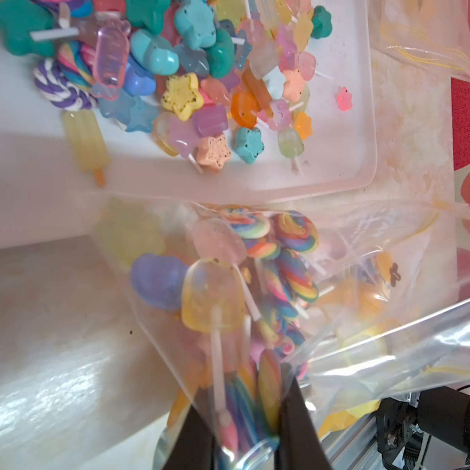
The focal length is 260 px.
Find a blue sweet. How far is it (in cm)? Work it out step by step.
Location: (195, 15)
Edges: (175, 26), (213, 23)
Apparent size = sqrt((213 - 175)**2 + (26 - 23)**2) = 38 px
True size ~ 2.1 cm
Distance from the camera = focal length * true size / apparent size = 260 * 2.1 / 38 = 14.4 cm
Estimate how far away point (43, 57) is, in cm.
12.0
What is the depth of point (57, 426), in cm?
12.8
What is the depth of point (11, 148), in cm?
11.4
